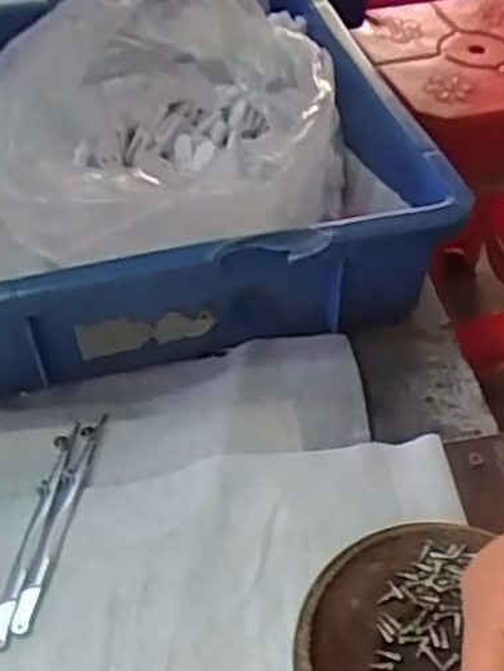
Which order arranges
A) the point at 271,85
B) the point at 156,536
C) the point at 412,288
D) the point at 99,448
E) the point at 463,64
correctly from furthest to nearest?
1. the point at 463,64
2. the point at 271,85
3. the point at 412,288
4. the point at 99,448
5. the point at 156,536

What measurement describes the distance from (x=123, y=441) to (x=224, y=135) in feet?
0.783

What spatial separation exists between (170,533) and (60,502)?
0.177 feet

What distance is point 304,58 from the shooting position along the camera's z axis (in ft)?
1.588

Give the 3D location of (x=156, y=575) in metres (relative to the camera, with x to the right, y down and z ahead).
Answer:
(-0.039, 0.097, 0.317)

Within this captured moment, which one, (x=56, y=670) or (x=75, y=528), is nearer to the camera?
(x=56, y=670)

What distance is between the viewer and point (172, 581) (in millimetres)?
314

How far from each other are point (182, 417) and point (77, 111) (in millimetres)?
215

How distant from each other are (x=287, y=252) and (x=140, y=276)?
0.222 feet

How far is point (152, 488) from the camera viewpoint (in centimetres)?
35.2

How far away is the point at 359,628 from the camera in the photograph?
0.979 feet

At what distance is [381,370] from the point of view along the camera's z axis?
0.406 m

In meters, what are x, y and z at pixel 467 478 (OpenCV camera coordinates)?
(0.097, 0.065, 0.352)

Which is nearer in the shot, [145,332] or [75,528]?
[75,528]

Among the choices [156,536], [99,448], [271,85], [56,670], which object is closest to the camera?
[56,670]

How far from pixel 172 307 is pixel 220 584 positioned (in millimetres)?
135

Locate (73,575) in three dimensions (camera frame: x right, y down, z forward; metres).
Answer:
(-0.074, 0.099, 0.323)

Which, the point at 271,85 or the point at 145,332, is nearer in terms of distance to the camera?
the point at 145,332

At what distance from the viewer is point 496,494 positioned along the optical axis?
1.131ft

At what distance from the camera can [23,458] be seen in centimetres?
36.8

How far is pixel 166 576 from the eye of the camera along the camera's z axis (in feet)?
1.038

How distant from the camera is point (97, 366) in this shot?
0.400 metres

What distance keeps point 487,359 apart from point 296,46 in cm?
75.1
